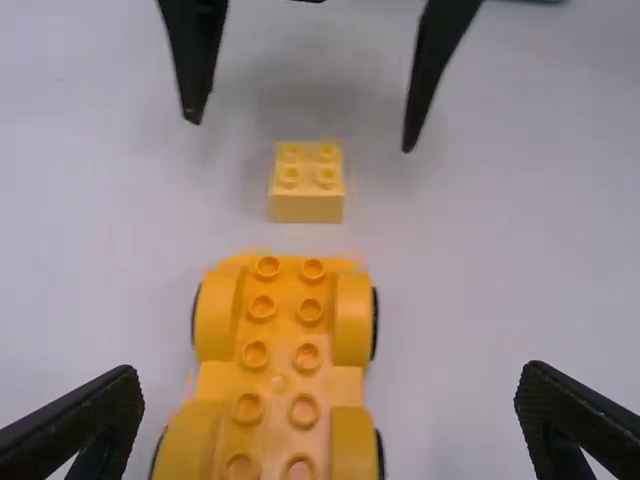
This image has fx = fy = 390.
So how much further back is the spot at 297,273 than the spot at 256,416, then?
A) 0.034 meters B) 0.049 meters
A
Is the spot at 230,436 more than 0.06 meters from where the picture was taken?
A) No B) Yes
B
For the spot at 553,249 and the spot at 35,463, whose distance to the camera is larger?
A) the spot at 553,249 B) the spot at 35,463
A
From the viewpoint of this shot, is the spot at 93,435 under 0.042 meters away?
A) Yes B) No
B
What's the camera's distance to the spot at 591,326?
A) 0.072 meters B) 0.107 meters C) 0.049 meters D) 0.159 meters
D
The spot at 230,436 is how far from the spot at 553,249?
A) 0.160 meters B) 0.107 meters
A
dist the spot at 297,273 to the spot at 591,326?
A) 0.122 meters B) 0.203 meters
A
